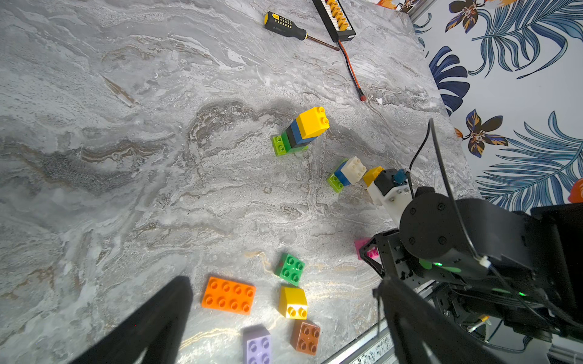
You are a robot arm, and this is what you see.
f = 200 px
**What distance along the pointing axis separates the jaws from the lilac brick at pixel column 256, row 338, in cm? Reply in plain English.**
The forward offset of the lilac brick at pixel column 256, row 338 from the gripper's fingertips along the gripper's axis is 7.7cm.

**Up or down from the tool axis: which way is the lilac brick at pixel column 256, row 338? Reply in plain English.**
To aim directly at the lilac brick at pixel column 256, row 338, the end effector must shift, in its own frame, down.

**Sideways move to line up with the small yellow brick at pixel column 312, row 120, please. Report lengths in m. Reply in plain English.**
The side offset from the fingertips to the small yellow brick at pixel column 312, row 120 works out to 0.036m to the right.

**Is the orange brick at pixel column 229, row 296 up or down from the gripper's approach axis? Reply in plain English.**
To aim directly at the orange brick at pixel column 229, row 296, the end effector must shift, in its own frame, down.

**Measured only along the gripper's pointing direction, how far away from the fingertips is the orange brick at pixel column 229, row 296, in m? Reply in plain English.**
The approach-axis offset between the TCP and the orange brick at pixel column 229, row 296 is 0.103m.

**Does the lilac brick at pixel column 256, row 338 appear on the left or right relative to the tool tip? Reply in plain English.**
In this image, the lilac brick at pixel column 256, row 338 sits on the gripper's left.

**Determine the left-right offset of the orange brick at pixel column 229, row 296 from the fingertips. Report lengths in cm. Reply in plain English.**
The lateral offset of the orange brick at pixel column 229, row 296 from the gripper fingertips is 7.3cm to the left.

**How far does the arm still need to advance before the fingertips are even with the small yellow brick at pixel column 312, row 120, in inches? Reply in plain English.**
To be level with the small yellow brick at pixel column 312, row 120, the gripper must still advance 8.8in.

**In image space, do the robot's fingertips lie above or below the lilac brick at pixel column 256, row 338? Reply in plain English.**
The robot's fingertips appear above the lilac brick at pixel column 256, row 338 in the photo.

